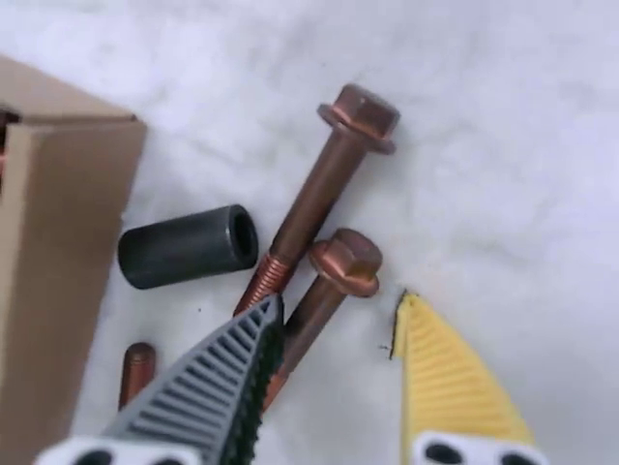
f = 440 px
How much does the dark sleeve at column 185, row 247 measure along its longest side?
My estimate is 41 mm.
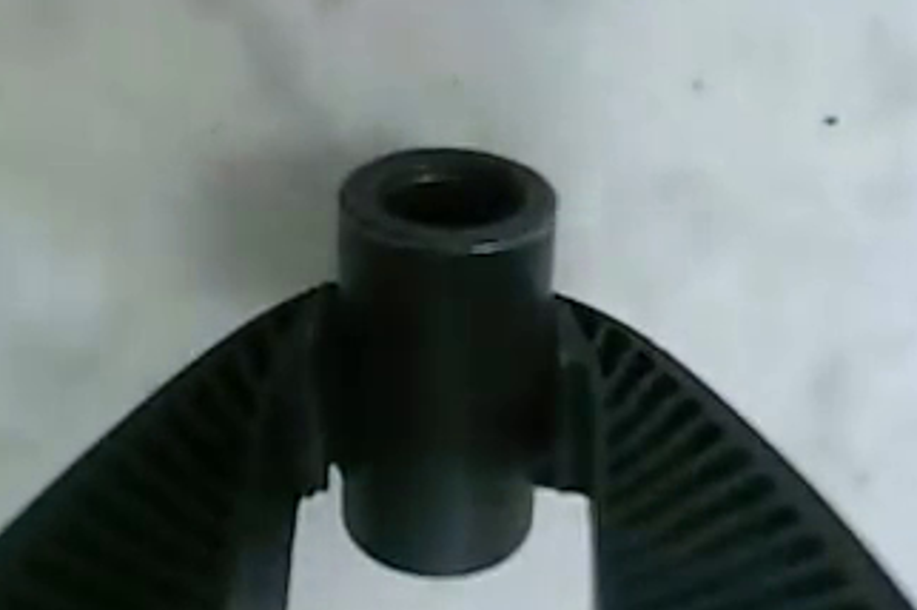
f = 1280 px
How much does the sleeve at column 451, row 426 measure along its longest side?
My estimate is 40 mm.
